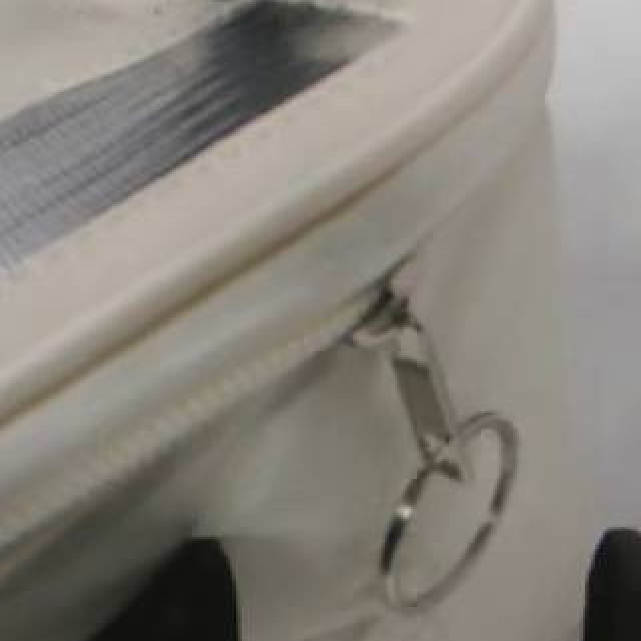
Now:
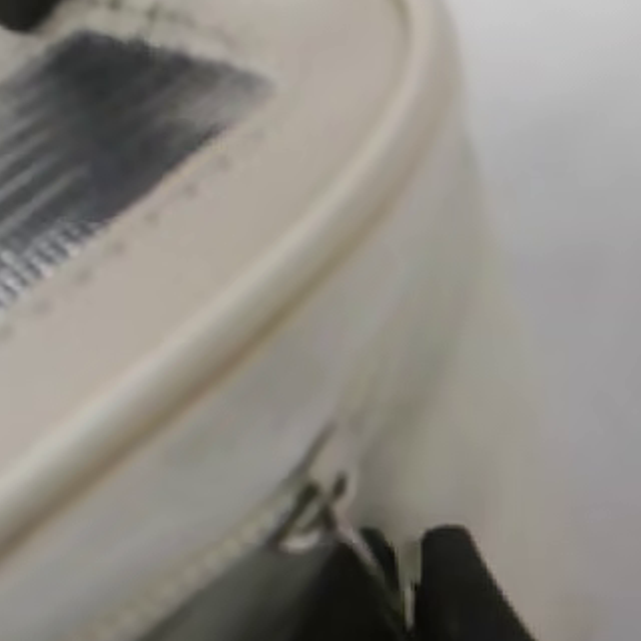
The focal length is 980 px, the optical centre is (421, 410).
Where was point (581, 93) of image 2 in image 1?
[617, 134]
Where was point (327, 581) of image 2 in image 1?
on the gripper
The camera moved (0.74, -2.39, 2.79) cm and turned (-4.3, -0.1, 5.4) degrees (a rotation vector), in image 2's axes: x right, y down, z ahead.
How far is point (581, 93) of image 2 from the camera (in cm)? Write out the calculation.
Same point in image 1: (617, 134)
Lens distortion: small
Without the rotation = (617, 134) rotated by (4.3, 0.1, -5.4) degrees = (593, 35)
Shift in y = 35 - 93 = -58 px
Pixels from centre = 35 - 410 = -375 px
Depth = (focal length × move down - pixels from centre × move ahead) / shift = (980 × (-2.39) - (-375) × 2.79) / (-58) = (-2342.2 - (-1046.25)) / (-58) = -1295.95 / (-58) = 22.3 cm
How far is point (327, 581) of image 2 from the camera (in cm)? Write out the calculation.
Same point in image 1: it moves with the camera, so can't triangulate
Depth ≈ 10.2 cm
